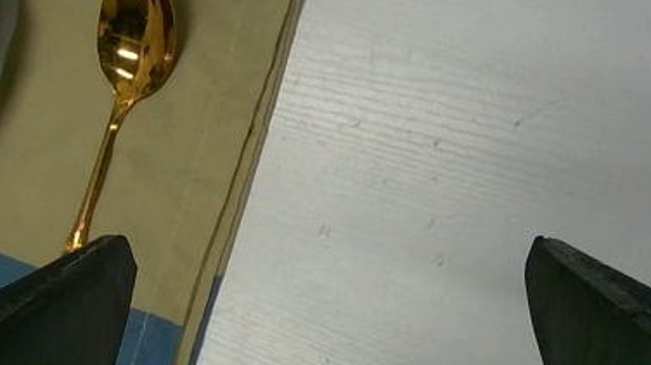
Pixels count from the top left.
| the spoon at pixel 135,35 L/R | left |
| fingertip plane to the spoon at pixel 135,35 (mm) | 163 |
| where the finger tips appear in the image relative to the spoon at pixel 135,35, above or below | below |
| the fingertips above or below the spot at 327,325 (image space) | above |
